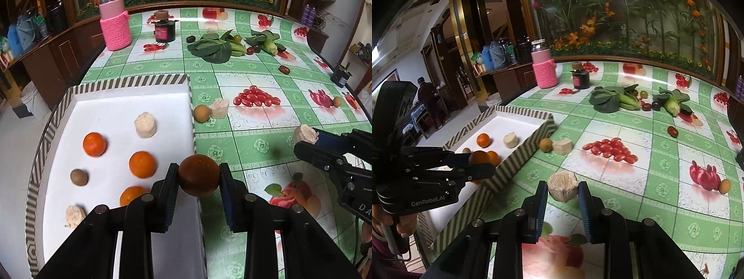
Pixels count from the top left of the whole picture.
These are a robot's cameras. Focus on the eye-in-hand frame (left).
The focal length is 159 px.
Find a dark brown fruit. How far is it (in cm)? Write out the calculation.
Pixel: (199, 175)
Edges: (178, 173), (220, 177)
Apparent size = √((220 - 178)² + (177 - 173)²) = 42 px
Physical size ≈ 2.8 cm
Distance = focal length × physical size / apparent size = 159 × 2.8 / 42 = 10.6 cm
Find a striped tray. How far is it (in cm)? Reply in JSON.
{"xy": [121, 83], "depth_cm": 22.9}
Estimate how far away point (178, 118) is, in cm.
22.6
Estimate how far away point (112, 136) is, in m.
0.201
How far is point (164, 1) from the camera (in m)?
0.902
